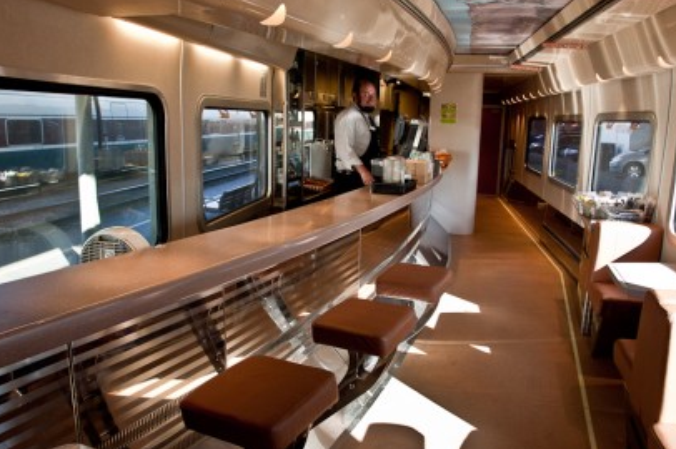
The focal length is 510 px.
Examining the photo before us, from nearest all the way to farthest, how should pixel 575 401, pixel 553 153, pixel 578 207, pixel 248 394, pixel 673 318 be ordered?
pixel 248 394, pixel 673 318, pixel 575 401, pixel 578 207, pixel 553 153

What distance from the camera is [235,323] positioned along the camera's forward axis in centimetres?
242

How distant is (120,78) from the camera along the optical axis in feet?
9.56

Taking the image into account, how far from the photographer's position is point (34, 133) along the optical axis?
263 centimetres

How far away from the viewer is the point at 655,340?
102 inches

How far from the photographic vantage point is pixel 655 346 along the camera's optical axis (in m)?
2.58

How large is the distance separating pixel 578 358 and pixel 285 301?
2749 millimetres

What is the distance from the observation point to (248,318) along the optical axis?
2535 millimetres

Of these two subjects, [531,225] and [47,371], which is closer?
[47,371]

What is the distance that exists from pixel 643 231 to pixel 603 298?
102 cm

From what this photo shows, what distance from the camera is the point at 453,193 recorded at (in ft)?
28.6

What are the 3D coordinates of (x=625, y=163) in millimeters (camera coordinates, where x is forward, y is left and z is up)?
(6335, -3579, 760)

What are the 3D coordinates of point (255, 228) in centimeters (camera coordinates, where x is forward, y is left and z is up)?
(263, 43, -2)

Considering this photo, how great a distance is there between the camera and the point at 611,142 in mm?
6688

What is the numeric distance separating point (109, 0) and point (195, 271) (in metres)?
1.41

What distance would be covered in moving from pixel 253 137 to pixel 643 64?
12.3 feet

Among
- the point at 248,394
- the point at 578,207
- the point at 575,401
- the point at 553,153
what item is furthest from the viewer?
the point at 553,153

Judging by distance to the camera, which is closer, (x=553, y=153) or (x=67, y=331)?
(x=67, y=331)

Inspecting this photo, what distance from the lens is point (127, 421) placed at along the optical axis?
1.93 m

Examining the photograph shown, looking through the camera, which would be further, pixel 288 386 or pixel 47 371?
pixel 288 386

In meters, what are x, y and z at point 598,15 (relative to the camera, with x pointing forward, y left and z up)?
(4.03, -2.08, 1.67)

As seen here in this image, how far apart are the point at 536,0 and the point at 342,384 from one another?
371 cm

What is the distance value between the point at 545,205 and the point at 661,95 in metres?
5.87
